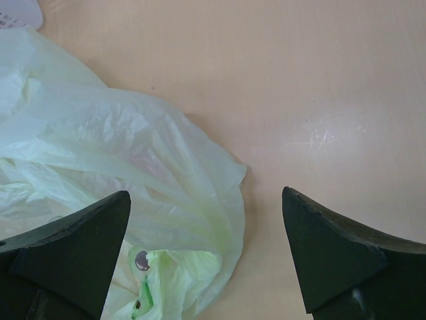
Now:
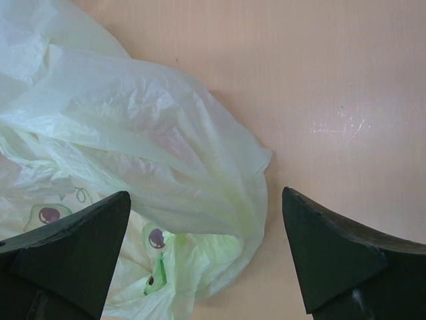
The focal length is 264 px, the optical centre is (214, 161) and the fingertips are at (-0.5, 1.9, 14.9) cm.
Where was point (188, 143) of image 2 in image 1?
[162, 162]
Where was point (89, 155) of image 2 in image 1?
[65, 176]
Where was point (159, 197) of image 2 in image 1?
[135, 214]
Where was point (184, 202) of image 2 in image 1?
[161, 219]
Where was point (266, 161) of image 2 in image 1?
[241, 176]
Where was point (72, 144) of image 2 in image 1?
[49, 166]
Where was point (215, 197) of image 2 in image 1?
[192, 213]
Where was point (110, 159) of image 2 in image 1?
[86, 179]
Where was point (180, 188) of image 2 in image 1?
[156, 206]
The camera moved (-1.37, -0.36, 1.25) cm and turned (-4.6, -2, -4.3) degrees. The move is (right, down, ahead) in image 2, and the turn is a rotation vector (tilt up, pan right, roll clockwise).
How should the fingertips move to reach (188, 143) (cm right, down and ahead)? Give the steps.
Match in image 1: (162, 162)
Lens distortion: small
Without the rotation = (162, 162) rotated by (4.6, 2, 4.3) degrees = (172, 137)
Shift in x = 172 - 188 = -16 px
Pixels from centre = 172 - 214 = -42 px
Depth = (focal length · move right - pixels from centre · move ahead) / shift = (264 · (-1.37) - (-42) · 1.25) / (-16) = (-361.68 - (-52.5)) / (-16) = -309.18 / (-16) = 19.3 cm
Right of the camera = (x - centre x) · depth / focal length = (188 - 214) · 19.3 / 264 = -1.9 cm
Down from the camera = (y - centre y) · depth / focal length = (143 - 161) · 19.3 / 264 = -1.3 cm
Offset = (right, down, depth) - fingertips = (-1.9, -1.3, 19.3) - (-0.5, 1.9, 14.9) = (-1.4, -3.2, 4.4) cm
Between the fingers? no
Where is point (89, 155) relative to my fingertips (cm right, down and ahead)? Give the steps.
Match in image 1: (65, 176)
Lens distortion: too large to triangulate
Depth by eye ≈ 16.9 cm
Right of the camera = (x - centre x) · depth / focal length = (89 - 214) · 16.9 / 264 = -8.0 cm
Down from the camera = (y - centre y) · depth / focal length = (155 - 161) · 16.9 / 264 = -0.4 cm
Offset = (right, down, depth) - fingertips = (-8.0, -0.4, 16.9) - (-0.5, 1.9, 14.9) = (-7.5, -2.3, 2.0) cm
Between the fingers? no
